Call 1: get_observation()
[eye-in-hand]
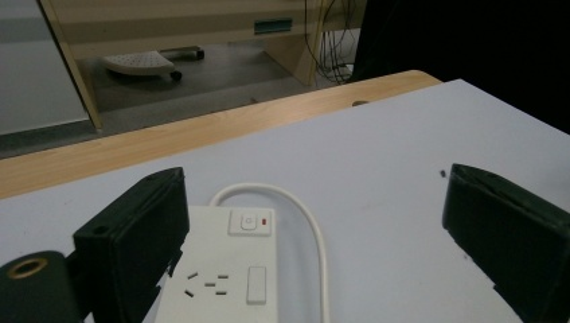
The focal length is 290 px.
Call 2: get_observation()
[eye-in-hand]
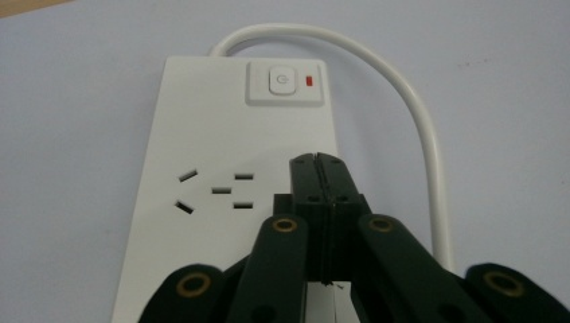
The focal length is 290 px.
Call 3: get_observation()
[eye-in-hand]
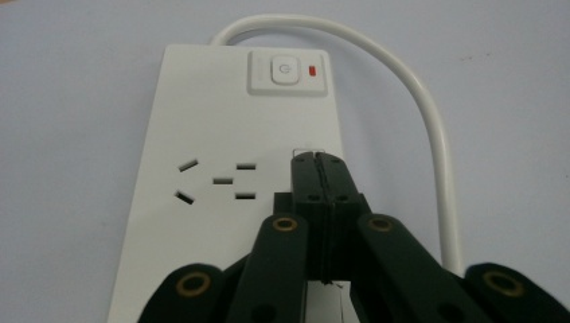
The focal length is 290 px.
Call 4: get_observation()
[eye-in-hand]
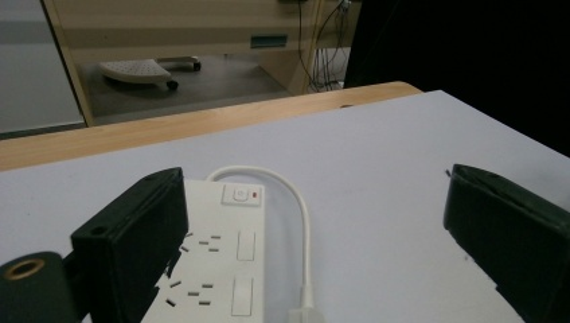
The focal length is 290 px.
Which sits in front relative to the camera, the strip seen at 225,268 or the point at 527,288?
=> The point at 527,288.
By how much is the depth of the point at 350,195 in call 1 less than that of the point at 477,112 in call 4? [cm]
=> 25.8 cm.
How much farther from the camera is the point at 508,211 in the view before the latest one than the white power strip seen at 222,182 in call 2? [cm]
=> 2.6 cm.
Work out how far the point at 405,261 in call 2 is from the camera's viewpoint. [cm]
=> 6.0 cm.
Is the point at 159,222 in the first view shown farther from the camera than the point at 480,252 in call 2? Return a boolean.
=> False
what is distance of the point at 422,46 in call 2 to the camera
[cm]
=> 20.7 cm.
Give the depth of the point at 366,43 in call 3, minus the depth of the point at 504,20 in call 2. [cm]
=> -6.4 cm.
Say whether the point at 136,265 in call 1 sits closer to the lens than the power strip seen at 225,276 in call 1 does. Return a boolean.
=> True
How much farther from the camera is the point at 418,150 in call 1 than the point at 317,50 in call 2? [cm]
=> 22.0 cm.
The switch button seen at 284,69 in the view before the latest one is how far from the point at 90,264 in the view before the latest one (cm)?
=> 12.2 cm.
